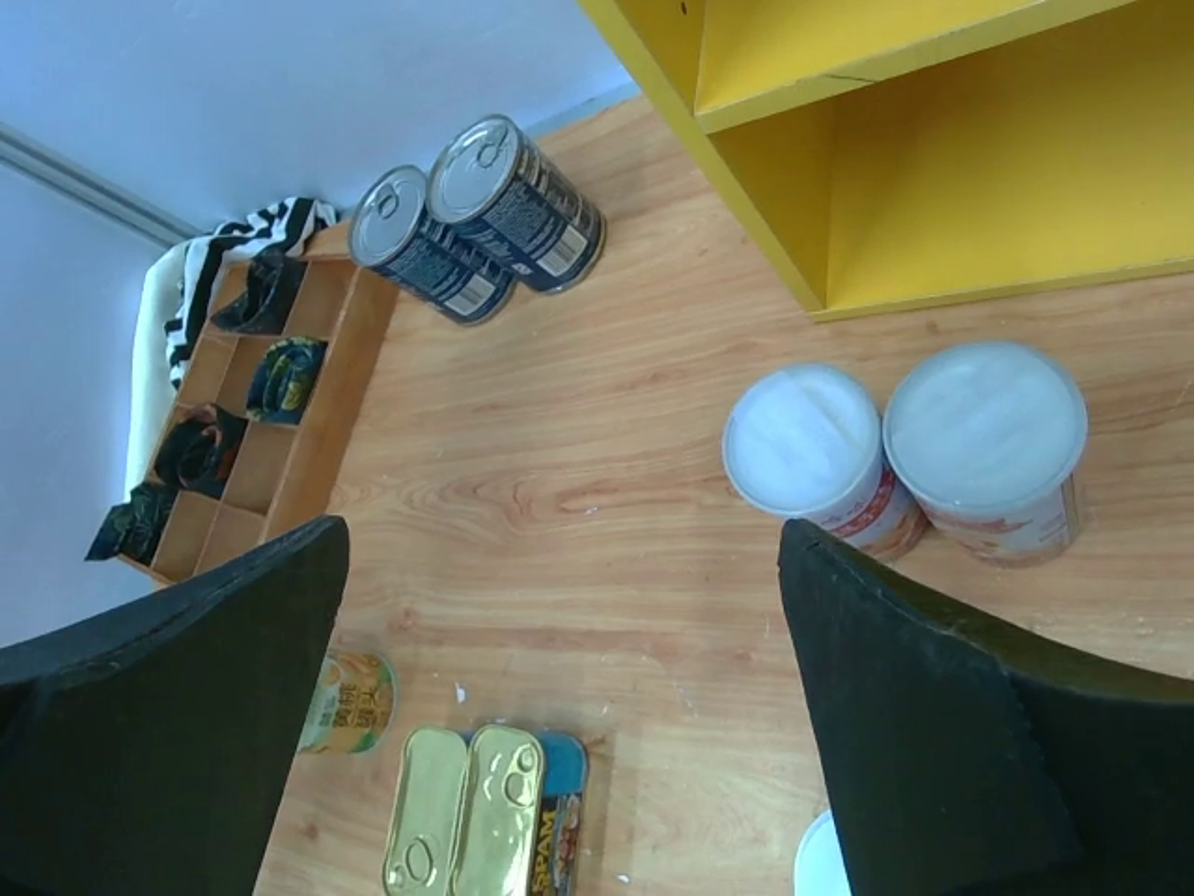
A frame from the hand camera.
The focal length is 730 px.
<question>Robot gripper fingers open to 20 centimeters: is the silver-topped can at [504, 196] too wide to fit between them?</question>
<answer>No</answer>
<question>In the camera view, which way is the white-lidded can at [984, 424] from the silver-topped can at [504, 196]: left or right?</question>
<answer>Right</answer>
<question>To reach the silver-topped can at [504, 196], which is stationary, would the white-lidded can at [984, 424] move closer to the camera or farther from the camera?</question>
<answer>Farther</answer>
<question>If the robot picked up the white-lidded can at [984, 424], which way would it have to carry it in the image to reach the silver-topped can at [504, 196], down or up?</question>
<answer>Up</answer>
